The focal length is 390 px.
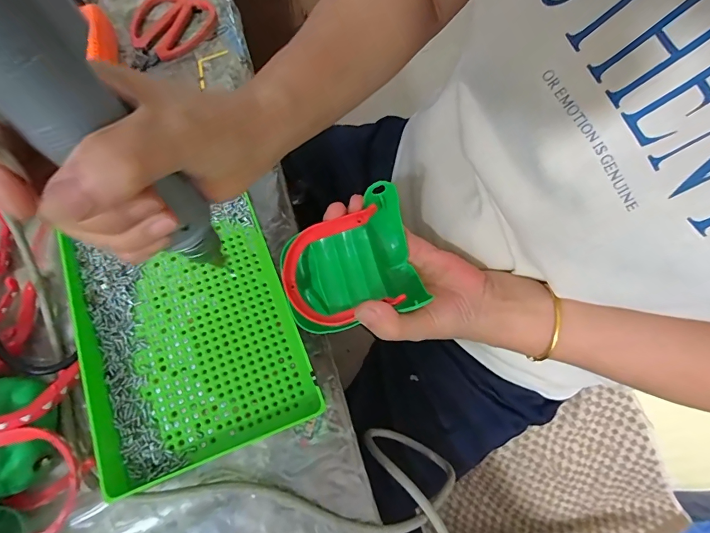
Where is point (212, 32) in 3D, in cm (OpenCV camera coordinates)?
(-15.8, -26.0, 43.7)

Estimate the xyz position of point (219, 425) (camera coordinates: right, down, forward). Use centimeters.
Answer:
(-9.9, 11.6, 28.8)

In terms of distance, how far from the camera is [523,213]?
258 mm

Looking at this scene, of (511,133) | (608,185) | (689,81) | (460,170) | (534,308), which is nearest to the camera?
(689,81)

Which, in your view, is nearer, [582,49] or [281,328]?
[582,49]

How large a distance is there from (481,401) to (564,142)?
1.019ft

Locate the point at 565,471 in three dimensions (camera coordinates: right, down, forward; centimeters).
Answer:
(27.3, 26.5, 51.0)

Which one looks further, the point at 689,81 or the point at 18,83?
the point at 689,81

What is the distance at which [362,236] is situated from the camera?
0.981ft

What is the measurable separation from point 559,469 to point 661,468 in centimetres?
11.8

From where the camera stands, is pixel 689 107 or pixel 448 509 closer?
pixel 689 107

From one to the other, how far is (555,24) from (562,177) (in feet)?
0.250

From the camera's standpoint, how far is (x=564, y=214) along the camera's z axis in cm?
22.8

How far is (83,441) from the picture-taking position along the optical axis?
29.4 cm

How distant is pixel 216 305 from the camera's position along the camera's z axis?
317 millimetres

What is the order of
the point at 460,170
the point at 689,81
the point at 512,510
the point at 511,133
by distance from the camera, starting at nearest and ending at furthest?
1. the point at 689,81
2. the point at 511,133
3. the point at 460,170
4. the point at 512,510

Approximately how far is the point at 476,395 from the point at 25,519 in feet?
1.309

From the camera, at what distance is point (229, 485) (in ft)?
0.897

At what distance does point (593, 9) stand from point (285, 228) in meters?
0.263

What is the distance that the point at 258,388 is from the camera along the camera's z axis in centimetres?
29.7

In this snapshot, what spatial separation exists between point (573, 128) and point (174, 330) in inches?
11.90

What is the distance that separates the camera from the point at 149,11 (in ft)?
1.481

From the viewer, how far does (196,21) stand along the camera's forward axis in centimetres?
44.3
